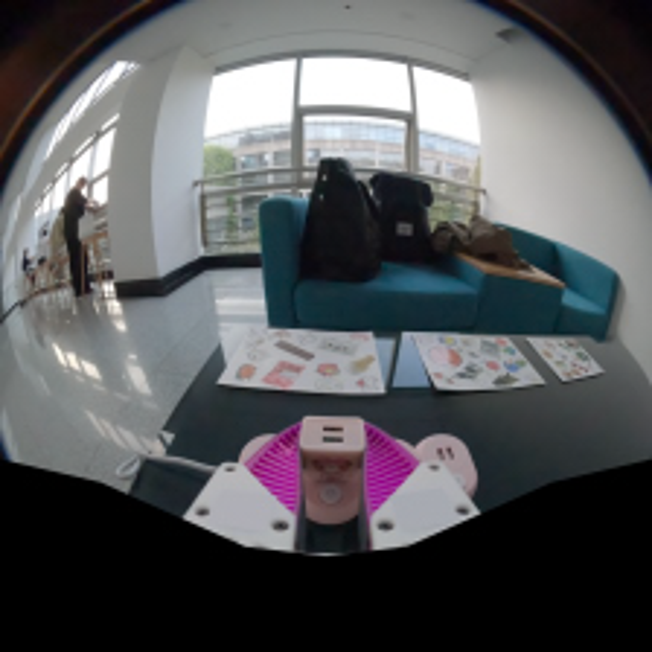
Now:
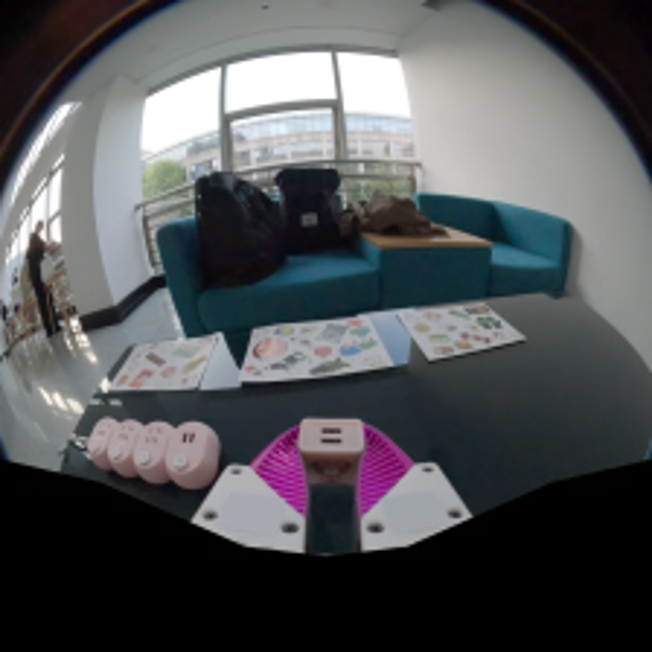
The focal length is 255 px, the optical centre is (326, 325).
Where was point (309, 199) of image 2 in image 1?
[406, 208]
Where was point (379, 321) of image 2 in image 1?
[518, 343]
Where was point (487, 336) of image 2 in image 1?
[585, 366]
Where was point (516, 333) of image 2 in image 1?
[598, 367]
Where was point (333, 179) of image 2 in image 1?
[427, 193]
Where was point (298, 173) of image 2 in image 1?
[394, 180]
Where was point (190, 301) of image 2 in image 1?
[287, 288]
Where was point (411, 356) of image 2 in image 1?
[551, 377]
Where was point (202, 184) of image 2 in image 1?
[330, 166]
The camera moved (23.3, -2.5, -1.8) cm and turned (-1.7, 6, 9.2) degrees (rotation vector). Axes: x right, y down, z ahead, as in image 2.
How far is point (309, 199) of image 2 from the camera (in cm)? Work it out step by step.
Same point in image 1: (406, 208)
Lens distortion: too large to triangulate
Depth ≈ 103.9 cm
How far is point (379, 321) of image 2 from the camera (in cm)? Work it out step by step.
Same point in image 1: (518, 343)
Lens distortion: too large to triangulate
Depth ≈ 44.1 cm
